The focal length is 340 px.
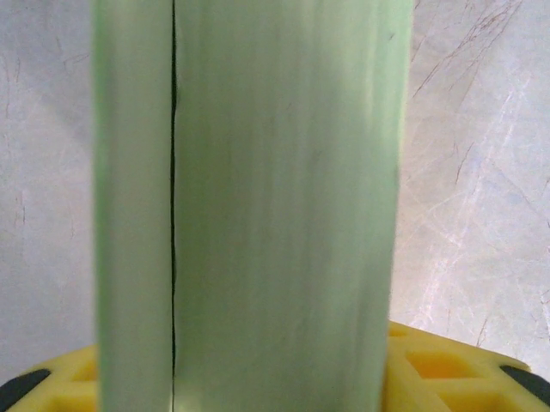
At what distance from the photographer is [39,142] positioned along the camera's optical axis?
169 mm

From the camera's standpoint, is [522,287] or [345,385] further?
[522,287]

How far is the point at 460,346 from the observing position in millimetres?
71

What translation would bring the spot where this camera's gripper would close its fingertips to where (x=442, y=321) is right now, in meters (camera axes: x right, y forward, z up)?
(0.083, 0.069, -0.020)

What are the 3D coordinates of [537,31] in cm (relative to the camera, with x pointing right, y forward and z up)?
(11.3, 14.2, 7.5)

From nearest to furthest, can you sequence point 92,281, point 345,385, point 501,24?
1. point 345,385
2. point 501,24
3. point 92,281

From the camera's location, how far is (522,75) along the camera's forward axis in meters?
0.14

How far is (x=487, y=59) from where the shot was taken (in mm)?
145

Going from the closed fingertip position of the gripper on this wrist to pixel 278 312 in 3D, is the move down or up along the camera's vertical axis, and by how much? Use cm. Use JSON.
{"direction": "up", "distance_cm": 1.8}

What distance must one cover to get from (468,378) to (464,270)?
0.367 feet

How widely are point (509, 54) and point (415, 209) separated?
0.08 metres

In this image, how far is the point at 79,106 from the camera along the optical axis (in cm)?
16.5

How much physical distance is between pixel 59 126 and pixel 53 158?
16 mm

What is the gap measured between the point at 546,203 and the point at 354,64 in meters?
0.15

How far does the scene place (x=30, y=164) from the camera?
6.73 inches

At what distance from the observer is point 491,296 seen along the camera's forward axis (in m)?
0.16

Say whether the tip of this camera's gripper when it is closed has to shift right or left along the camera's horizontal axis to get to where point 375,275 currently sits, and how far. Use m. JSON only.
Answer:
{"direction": "right", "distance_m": 0.017}

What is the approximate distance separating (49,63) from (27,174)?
2.23 inches

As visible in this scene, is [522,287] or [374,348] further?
[522,287]

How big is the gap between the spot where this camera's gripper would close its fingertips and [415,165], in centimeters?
10.5

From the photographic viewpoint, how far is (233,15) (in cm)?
5.1

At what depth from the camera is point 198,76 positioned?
52 mm

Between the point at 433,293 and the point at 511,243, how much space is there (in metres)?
0.04

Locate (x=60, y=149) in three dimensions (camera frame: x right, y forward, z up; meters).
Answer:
(-0.106, 0.168, 0.029)

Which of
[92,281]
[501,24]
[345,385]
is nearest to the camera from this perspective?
[345,385]

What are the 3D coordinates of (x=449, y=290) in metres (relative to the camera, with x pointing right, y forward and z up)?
(0.086, 0.160, -0.040)

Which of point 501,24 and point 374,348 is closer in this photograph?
point 374,348
